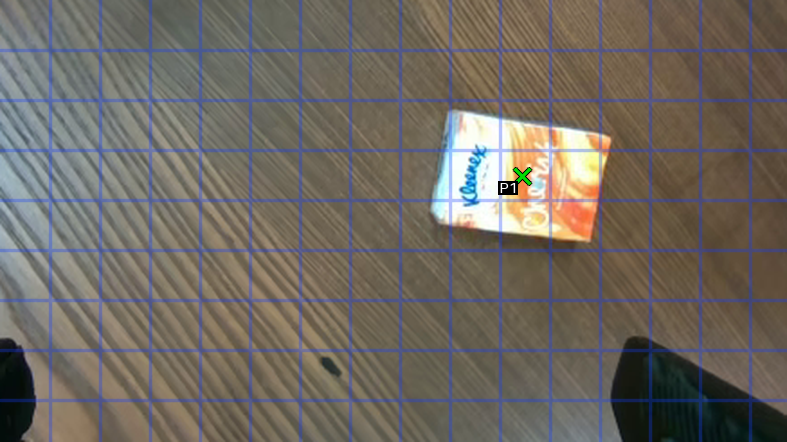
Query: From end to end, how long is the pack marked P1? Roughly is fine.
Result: 8 centimeters
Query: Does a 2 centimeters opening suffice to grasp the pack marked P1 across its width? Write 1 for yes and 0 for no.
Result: 0
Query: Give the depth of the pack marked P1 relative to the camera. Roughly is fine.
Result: 27 centimeters
